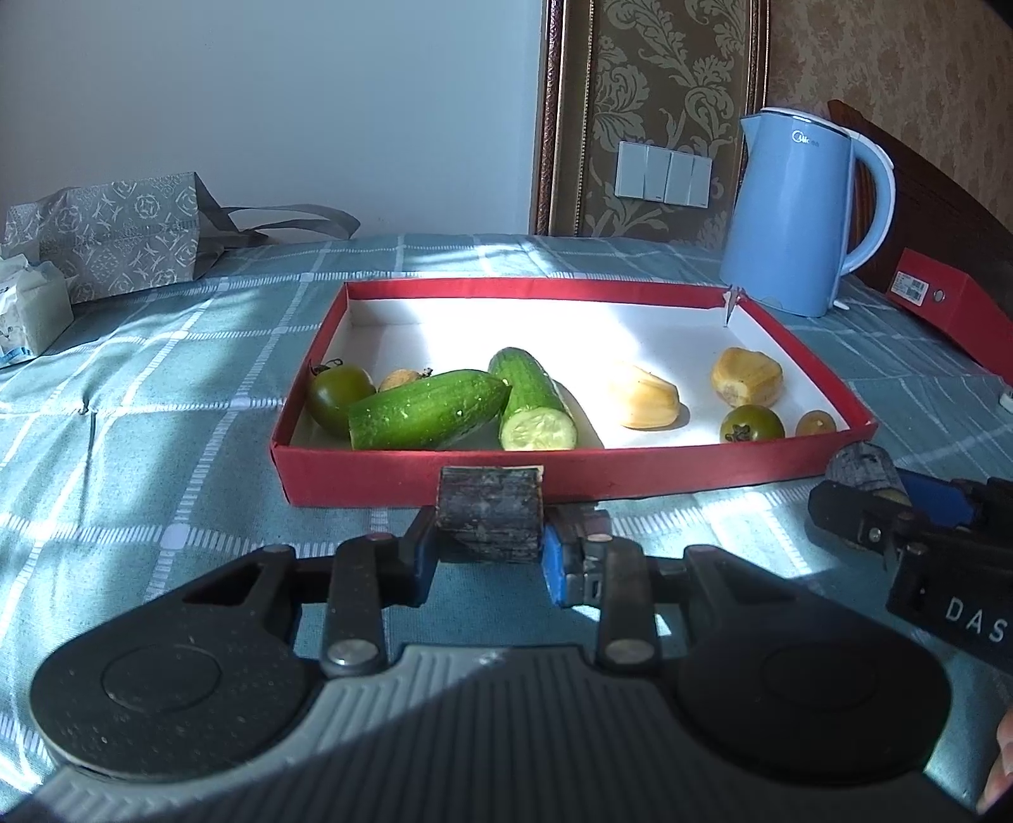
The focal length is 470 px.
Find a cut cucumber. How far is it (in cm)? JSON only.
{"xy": [427, 413], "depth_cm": 19.1}
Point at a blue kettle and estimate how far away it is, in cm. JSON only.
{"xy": [789, 258], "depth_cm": 43.0}
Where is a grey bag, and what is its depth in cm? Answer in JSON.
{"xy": [132, 235], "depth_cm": 37.4}
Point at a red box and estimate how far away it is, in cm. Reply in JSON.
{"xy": [578, 321], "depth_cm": 34.4}
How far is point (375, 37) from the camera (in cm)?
52.2
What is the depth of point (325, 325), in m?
0.27
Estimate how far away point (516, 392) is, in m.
0.21
